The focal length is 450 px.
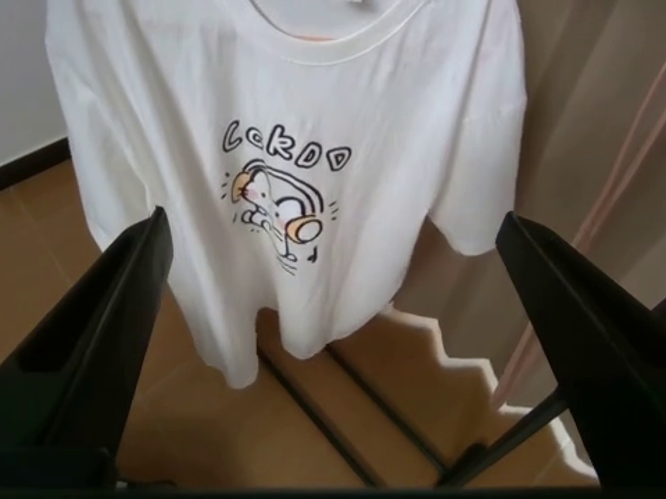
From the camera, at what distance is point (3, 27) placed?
130.3 cm

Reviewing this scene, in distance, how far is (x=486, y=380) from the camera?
1.222 metres

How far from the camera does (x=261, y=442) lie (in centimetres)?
111.5

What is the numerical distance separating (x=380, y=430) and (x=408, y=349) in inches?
9.34

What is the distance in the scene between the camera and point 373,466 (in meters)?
1.092

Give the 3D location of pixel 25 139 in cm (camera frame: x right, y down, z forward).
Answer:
(-112.0, -40.3, 153.0)

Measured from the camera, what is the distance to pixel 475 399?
1.191 metres

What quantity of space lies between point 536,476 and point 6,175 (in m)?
1.903

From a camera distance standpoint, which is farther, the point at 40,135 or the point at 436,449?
the point at 40,135

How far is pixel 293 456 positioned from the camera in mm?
1100

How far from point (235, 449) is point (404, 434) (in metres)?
0.430

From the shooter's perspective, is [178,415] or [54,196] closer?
[178,415]

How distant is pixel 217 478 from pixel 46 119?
4.524ft

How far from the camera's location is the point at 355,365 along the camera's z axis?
123.4cm

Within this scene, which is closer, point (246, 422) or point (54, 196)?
point (246, 422)

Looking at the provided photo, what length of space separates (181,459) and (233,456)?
13.2 cm

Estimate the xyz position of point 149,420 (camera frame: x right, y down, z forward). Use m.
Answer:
(-0.481, 0.449, 1.125)

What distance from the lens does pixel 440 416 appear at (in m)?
1.164

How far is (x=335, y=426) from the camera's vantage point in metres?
1.141

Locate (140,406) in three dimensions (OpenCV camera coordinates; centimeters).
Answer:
(-50.8, 41.8, 113.6)

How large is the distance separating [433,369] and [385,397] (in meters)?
0.159
